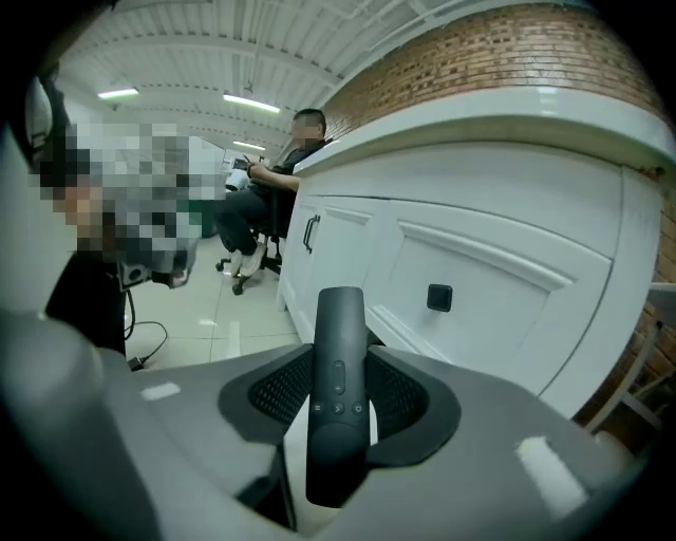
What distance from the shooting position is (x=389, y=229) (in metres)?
0.250

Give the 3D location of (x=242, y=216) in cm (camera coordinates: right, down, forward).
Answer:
(-54.1, -29.1, 79.3)

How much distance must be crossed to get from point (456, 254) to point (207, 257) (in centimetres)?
183.1

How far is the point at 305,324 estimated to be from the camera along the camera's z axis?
51.9 centimetres

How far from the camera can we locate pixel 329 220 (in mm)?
443

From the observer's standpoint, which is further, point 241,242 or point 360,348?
point 241,242

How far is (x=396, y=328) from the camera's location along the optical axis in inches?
8.83

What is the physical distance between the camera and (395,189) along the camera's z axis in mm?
242

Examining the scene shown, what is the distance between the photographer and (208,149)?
2.729m

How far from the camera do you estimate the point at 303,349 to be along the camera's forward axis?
0.093 metres

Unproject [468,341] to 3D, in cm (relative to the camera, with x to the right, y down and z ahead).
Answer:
(14.3, 8.2, 13.7)

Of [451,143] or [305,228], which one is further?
[305,228]

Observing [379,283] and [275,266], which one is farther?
[275,266]

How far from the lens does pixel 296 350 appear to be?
0.089 meters

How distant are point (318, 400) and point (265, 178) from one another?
98.8cm

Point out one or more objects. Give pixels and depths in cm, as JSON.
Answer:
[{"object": "seated person", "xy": [282, 170], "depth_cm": 86.6}, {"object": "slim black remote", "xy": [337, 349], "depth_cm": 9.8}]

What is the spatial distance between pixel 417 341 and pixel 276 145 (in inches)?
208.10

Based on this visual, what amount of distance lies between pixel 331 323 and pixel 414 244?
0.550ft
